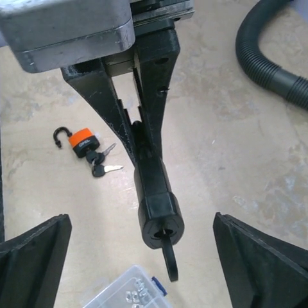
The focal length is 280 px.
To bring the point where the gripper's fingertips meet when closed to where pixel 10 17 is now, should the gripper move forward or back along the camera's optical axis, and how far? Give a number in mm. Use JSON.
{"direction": "back", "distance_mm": 66}

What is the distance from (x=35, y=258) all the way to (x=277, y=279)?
0.261ft

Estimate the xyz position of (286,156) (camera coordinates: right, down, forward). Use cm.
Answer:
(22.3, 0.5, 47.7)

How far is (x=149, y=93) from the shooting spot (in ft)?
0.584

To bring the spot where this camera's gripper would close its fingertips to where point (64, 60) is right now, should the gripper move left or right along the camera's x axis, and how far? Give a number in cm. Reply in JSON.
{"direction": "left", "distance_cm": 2.4}

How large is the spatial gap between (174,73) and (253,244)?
53.2cm

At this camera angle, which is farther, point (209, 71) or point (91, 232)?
point (209, 71)

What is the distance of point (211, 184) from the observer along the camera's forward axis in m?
0.459

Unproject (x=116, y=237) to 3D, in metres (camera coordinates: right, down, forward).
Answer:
(-0.058, 0.128, 0.425)

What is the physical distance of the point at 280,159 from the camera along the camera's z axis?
0.474 m

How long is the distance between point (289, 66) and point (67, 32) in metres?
0.597

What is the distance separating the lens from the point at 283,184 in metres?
0.451

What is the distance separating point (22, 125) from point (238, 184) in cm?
42.0

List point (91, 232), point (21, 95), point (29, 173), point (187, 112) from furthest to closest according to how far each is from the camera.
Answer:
point (21, 95), point (187, 112), point (29, 173), point (91, 232)

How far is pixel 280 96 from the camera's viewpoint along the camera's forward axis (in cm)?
54.1

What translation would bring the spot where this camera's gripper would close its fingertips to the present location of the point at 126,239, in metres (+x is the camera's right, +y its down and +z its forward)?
(-0.035, 0.092, 0.277)

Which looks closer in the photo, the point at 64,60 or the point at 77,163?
the point at 64,60

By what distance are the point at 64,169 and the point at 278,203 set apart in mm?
359

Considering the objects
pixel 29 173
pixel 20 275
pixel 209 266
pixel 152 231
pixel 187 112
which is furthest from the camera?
pixel 187 112

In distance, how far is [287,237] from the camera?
1.346 ft

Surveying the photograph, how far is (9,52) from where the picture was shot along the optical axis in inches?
25.88

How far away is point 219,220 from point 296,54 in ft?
1.915

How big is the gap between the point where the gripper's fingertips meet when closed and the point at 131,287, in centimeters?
25.3

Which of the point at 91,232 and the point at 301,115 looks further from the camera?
the point at 301,115

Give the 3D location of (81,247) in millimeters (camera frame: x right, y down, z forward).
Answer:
(-111, 142, 419)

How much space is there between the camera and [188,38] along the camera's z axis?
0.641 m

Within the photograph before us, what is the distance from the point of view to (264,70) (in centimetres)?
52.8
